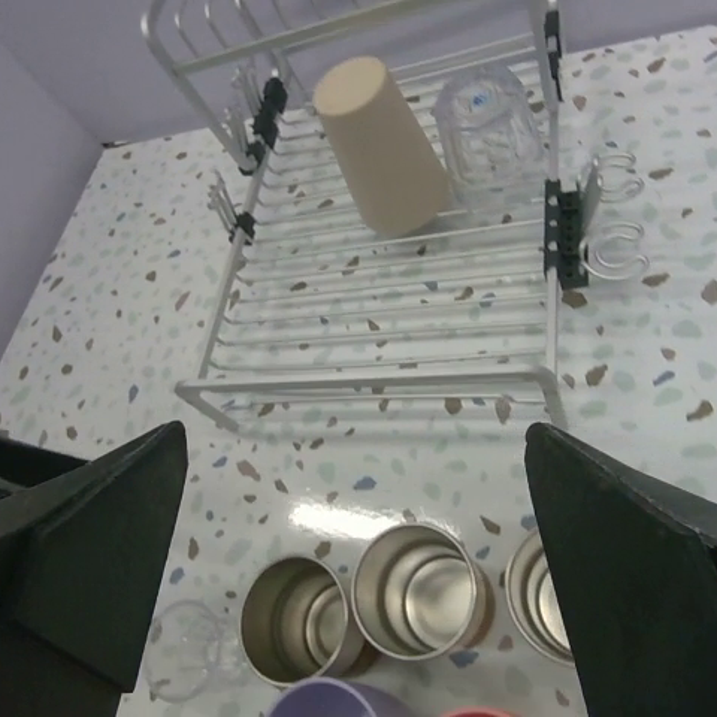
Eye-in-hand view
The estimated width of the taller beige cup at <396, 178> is 7 cm.
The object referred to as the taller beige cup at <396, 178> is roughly 15 cm long.
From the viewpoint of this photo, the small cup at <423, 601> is 42 cm away.
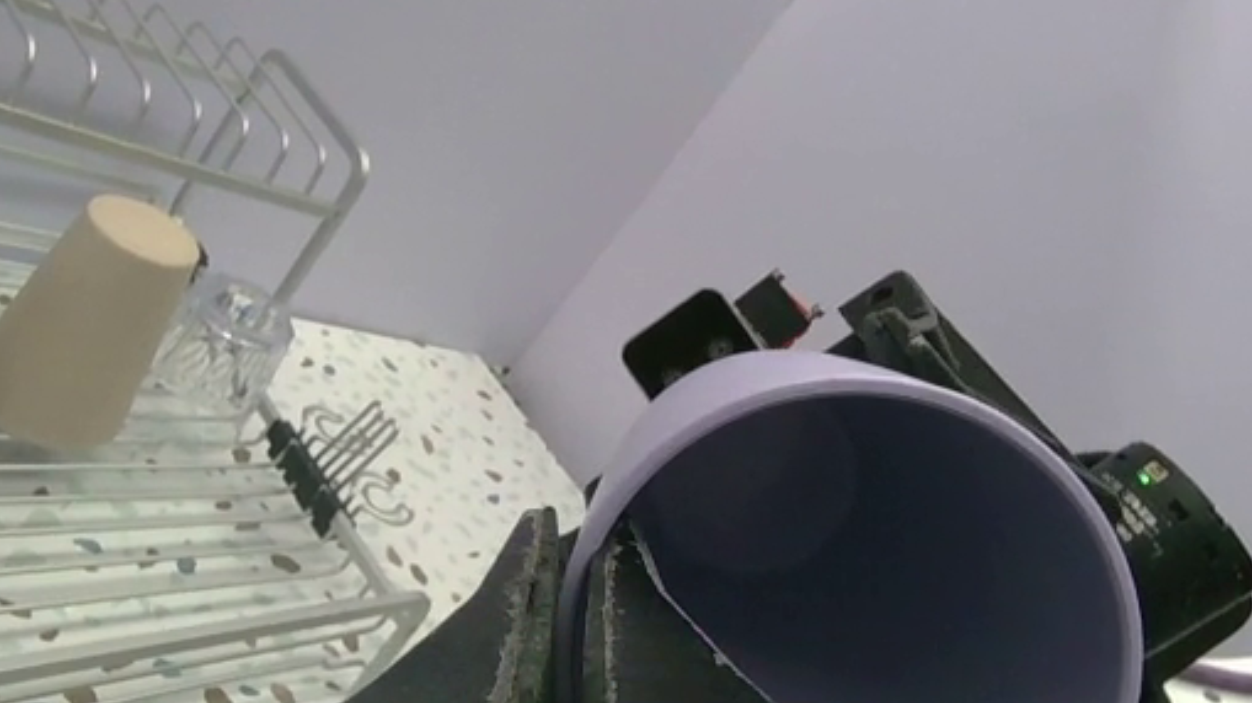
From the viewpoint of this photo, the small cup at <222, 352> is 58 cm away.
